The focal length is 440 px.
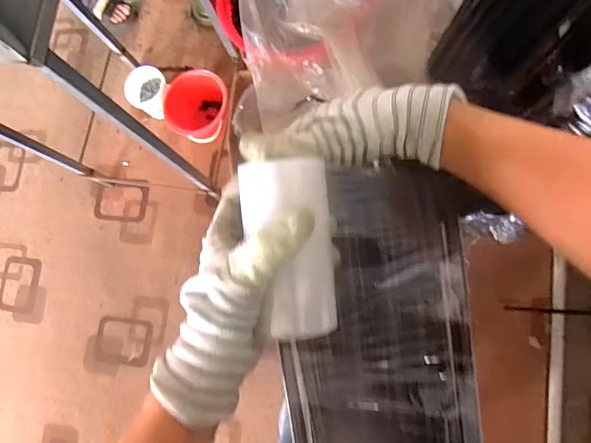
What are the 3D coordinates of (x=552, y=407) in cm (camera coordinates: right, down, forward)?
(59.1, 43.1, 103.6)

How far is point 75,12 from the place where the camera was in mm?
1097

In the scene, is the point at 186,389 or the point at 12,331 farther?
the point at 12,331

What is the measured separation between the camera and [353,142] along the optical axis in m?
0.28

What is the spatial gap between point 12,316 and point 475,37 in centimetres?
139.1

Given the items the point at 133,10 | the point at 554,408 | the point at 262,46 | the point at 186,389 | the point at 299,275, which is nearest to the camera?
the point at 186,389

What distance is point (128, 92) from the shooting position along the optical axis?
4.209ft

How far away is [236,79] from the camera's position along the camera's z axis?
44.32 inches

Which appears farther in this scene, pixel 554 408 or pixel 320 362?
pixel 554 408

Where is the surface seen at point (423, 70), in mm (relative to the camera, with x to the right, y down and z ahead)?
(268, -318, 963)

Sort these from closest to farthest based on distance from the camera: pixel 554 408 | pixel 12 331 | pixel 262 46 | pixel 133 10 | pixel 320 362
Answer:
pixel 320 362 < pixel 262 46 < pixel 554 408 < pixel 12 331 < pixel 133 10

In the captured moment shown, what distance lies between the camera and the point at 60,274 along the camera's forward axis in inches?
49.59

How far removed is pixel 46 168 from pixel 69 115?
181mm

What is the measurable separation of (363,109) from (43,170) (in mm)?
1351

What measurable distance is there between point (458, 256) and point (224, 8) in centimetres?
91.5

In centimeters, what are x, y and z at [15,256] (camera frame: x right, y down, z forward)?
(-83.8, 10.6, 127.6)

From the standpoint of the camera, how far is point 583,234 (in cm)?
24.4

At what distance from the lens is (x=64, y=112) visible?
4.348 ft

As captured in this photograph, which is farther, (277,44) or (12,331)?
(12,331)

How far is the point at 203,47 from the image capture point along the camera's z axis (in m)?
1.36

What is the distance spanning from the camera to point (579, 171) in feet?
0.77

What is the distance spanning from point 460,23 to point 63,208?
116.8 centimetres

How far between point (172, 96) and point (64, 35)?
0.53 m
